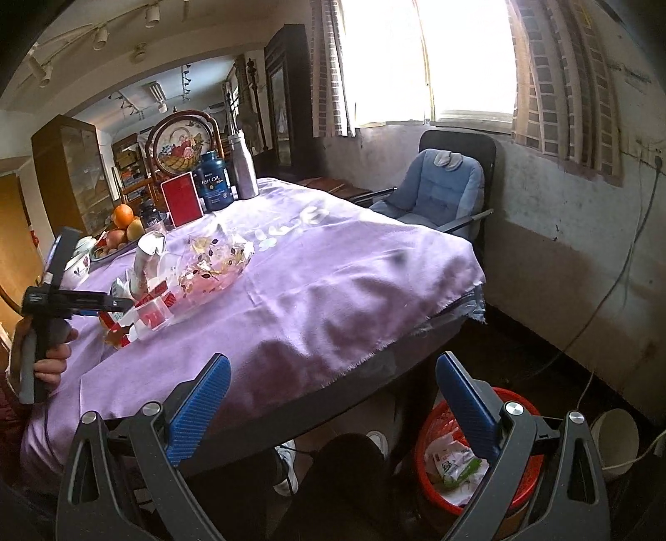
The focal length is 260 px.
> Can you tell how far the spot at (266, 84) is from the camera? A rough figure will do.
1802 mm.
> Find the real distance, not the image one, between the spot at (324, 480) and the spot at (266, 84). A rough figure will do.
2710 mm.
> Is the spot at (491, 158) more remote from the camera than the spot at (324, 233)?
Yes.
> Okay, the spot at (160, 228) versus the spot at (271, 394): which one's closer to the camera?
The spot at (271, 394).
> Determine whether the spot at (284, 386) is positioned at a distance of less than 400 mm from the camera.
Yes.
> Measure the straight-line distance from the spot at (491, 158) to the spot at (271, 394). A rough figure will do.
979 mm.
